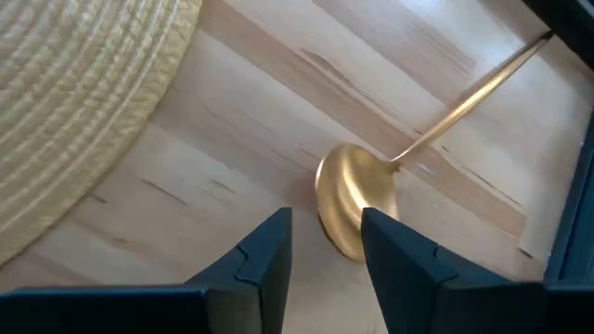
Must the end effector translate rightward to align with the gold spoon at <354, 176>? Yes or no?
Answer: yes
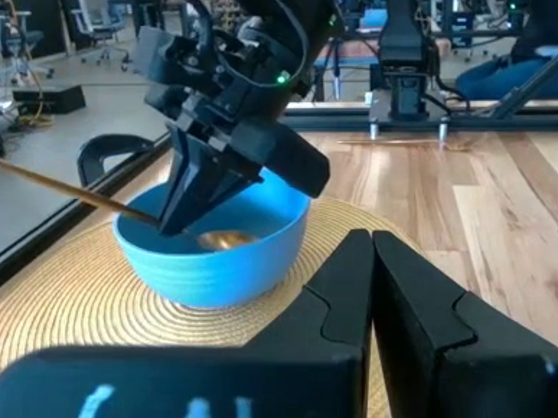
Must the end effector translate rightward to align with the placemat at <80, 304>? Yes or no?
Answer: no
